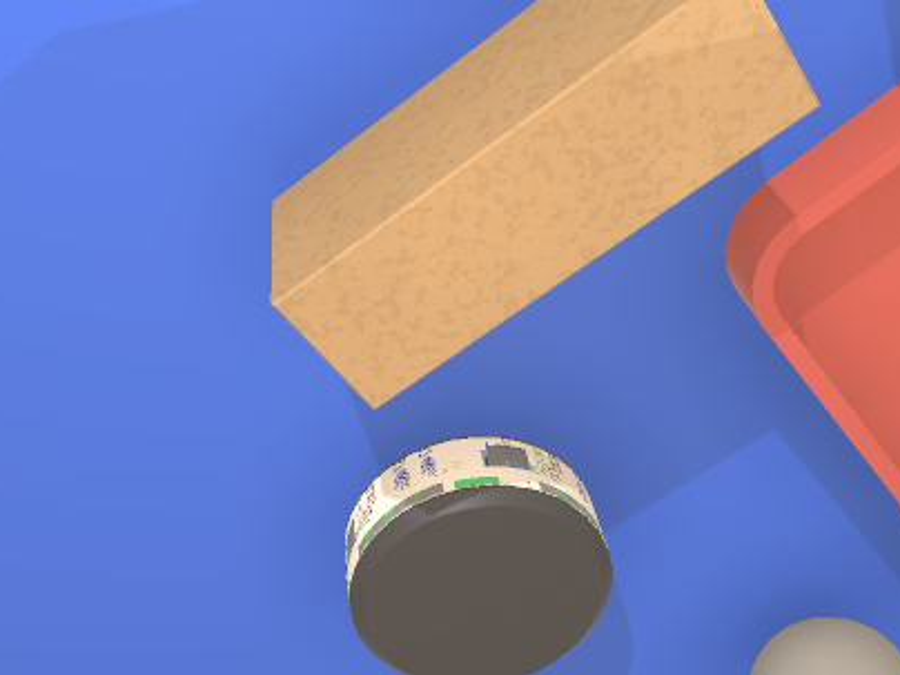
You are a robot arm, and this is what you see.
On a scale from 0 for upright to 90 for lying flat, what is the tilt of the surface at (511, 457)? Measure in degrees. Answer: 0
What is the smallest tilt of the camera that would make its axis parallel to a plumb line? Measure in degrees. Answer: 31
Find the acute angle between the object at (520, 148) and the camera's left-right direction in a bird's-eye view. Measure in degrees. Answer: 36
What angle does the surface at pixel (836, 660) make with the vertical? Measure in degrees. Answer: 13
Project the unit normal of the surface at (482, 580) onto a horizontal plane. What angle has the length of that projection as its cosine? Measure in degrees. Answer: 90
